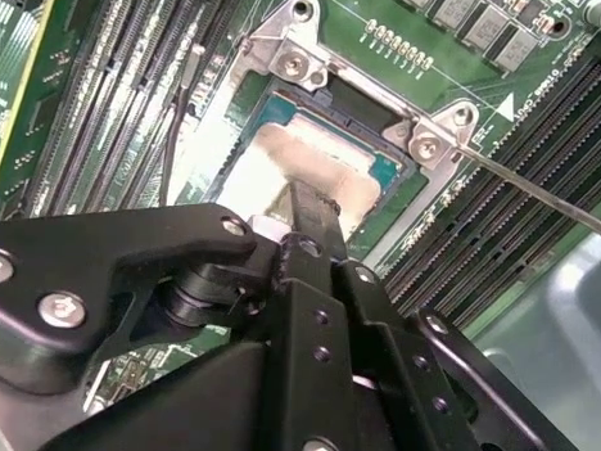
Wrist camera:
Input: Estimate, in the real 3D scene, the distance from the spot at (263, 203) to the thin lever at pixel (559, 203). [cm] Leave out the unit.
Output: 8.3
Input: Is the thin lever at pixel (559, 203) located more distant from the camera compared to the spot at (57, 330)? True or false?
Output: True
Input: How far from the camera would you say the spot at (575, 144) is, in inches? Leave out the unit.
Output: 6.1
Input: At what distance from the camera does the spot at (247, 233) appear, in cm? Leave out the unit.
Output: 11.6
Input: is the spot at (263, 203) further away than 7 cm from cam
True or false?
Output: True
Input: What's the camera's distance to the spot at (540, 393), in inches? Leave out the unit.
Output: 6.4
